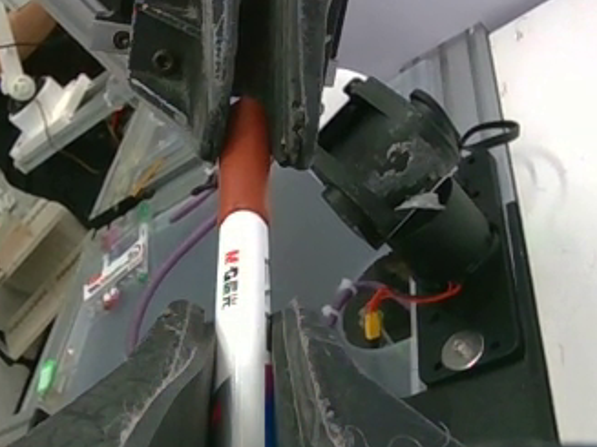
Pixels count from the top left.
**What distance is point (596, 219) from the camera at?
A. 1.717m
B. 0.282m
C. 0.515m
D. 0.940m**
C

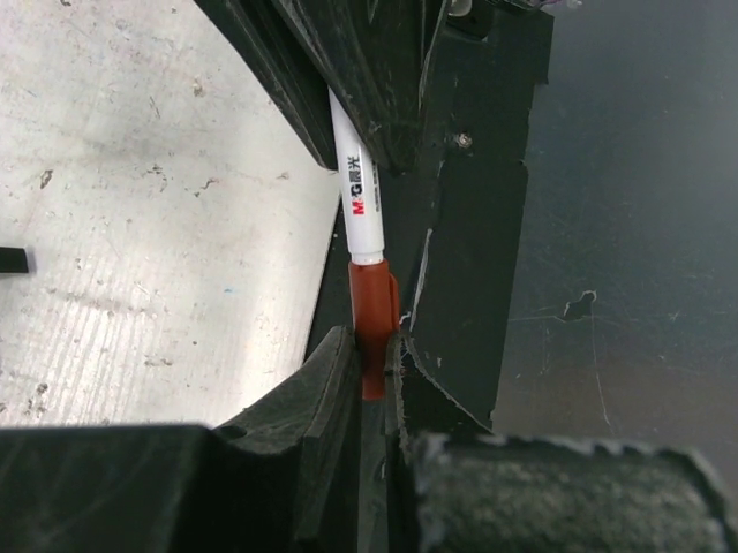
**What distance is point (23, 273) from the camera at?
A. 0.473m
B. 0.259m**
B

